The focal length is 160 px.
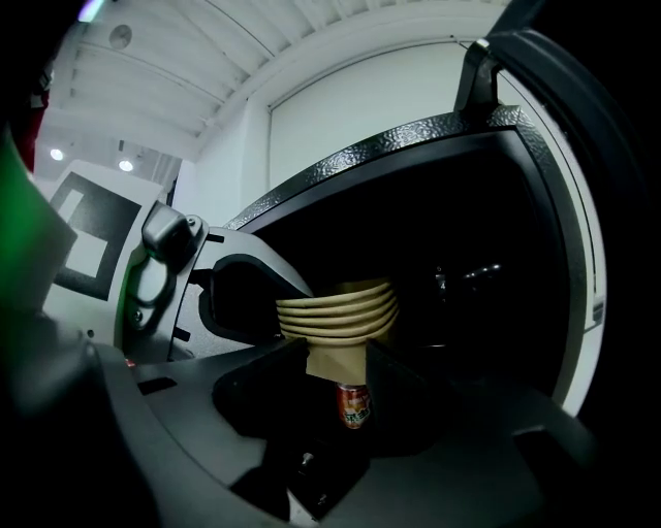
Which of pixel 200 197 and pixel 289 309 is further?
pixel 200 197

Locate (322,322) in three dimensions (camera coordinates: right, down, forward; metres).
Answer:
(-0.006, 0.043, 0.106)

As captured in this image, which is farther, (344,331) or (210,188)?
(210,188)

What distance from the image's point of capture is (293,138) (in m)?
0.92

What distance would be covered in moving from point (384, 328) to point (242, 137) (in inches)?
56.49

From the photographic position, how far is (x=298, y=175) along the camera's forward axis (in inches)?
4.27

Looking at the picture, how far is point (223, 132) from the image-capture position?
1119 mm

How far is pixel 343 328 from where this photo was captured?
104 millimetres

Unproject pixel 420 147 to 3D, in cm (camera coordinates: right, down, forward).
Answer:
(4.8, -6.2, 6.6)

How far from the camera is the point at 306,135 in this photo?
0.87 metres

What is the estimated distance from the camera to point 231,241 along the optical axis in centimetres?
10.6

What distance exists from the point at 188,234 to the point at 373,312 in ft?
0.45

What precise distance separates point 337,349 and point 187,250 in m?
0.12

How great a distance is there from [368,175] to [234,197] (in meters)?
1.07

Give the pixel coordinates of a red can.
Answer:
(353,403)

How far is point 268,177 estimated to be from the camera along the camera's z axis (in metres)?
1.01

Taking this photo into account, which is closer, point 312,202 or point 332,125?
point 312,202

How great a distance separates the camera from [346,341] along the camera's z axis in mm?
101
